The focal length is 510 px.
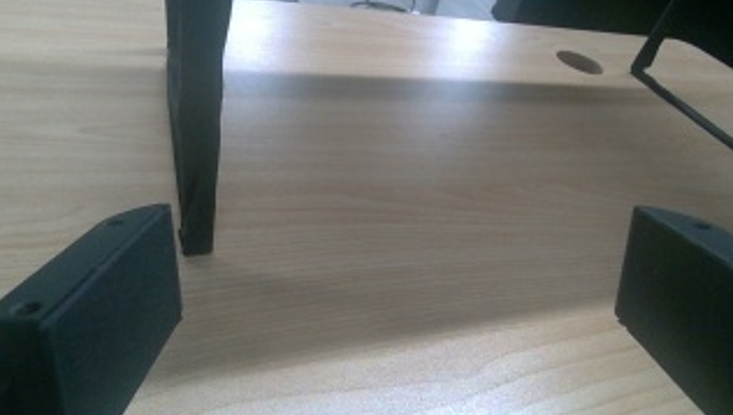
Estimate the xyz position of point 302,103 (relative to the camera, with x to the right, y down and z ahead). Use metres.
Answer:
(-0.042, -0.069, 0.331)

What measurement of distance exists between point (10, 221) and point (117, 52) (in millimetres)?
166

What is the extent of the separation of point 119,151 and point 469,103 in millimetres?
248

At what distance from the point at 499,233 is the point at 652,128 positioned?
235 mm

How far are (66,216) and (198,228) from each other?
6.6cm

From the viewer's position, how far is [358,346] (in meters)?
0.201

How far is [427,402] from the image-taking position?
19.0 centimetres

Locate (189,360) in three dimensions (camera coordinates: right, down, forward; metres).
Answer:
(-0.064, 0.055, 0.180)

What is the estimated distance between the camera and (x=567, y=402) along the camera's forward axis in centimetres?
20.3

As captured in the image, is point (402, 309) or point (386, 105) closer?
point (402, 309)

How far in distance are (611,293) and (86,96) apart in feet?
1.007

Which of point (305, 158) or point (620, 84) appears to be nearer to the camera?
point (305, 158)

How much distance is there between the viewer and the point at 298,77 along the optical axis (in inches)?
14.03

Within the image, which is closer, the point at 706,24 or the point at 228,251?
the point at 228,251

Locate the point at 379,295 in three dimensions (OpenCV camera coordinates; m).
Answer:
(0.005, 0.039, 0.223)

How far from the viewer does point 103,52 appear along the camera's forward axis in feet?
1.072

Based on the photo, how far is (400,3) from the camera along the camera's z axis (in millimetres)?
2286

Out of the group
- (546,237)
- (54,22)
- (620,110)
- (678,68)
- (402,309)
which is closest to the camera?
(402,309)

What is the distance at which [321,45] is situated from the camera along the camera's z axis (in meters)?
0.405

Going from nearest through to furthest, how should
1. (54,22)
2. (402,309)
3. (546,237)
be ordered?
1. (402,309)
2. (546,237)
3. (54,22)

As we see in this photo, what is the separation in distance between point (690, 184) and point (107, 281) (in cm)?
39.9

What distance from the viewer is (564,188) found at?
12.68 inches

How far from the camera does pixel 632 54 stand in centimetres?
56.5
